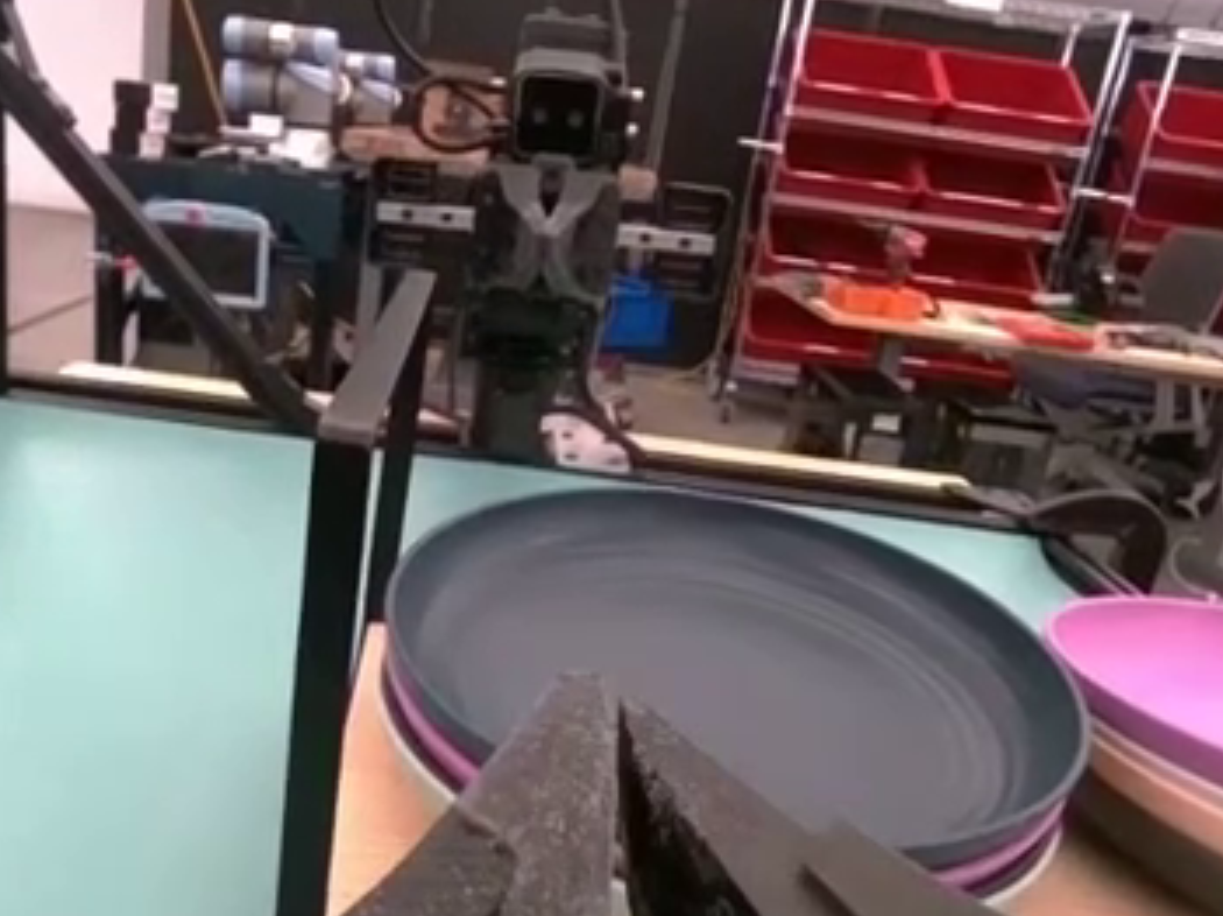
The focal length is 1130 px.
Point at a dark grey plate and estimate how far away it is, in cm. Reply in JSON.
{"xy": [822, 655], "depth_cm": 35.5}
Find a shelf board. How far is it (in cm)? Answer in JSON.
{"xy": [917, 131], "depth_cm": 361.6}
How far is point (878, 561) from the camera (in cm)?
37.9
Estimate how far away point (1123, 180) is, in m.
3.747
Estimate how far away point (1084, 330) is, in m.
3.094
